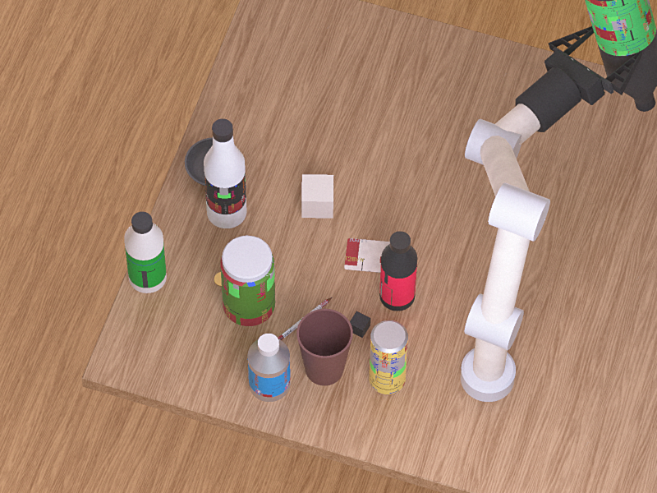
> What distance separates the cube at pixel 360,324 from the camera? Reply in plain English.
Approximately 4.0 metres.
> Quick one: depth of the spot at 2,389? Reply in plain English.
Estimated at 4.8 metres.
> Quick one: depth of the bottle at pixel 225,178? Reply in plain English.
Roughly 4.0 metres from the viewpoint.
> What's the camera depth reading for the spot at 269,389? Reply in plain English.
3.9 metres from the camera.
> What's the distance from my viewpoint to the spot at 313,294? Reply in plain English.
Its depth is about 4.0 metres.
> Report the depth value at the spot at 44,237. Reply in plain English.
5.0 metres, roughly.
> Compute the norm of the vector from the bottle at pixel 225,178 to the cube at pixel 360,324. Reply in plain English.
roughly 0.3 metres
> Could you estimate how far the spot at 398,452 is from the camera? Reply in plain English.
It's about 3.9 metres away.
